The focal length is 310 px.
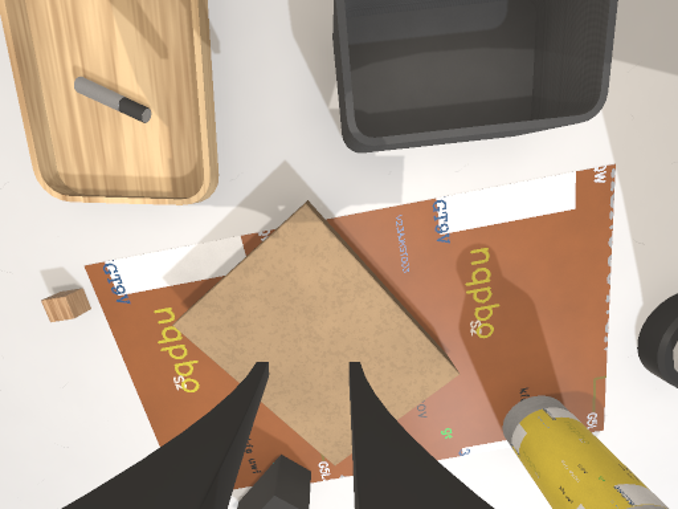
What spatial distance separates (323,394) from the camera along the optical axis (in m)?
0.24

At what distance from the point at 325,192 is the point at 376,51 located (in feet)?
0.33

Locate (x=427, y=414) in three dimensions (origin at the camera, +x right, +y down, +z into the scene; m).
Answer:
(0.082, 0.148, 0.285)

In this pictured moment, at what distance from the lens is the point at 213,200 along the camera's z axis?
230mm

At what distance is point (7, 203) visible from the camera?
0.738ft

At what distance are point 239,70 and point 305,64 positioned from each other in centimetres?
4.5

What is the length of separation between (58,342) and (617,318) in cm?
47.5

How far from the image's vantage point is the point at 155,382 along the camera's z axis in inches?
10.49

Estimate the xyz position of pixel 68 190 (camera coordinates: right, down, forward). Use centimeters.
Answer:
(-19.3, -4.6, 21.8)

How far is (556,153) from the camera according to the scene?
9.05 inches

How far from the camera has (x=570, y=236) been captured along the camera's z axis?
0.25m

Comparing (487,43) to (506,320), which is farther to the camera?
(506,320)

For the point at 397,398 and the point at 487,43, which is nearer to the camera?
the point at 487,43

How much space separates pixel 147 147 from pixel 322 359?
0.20 m

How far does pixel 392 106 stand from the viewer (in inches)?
8.46

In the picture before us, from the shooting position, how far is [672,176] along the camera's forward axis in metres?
0.24
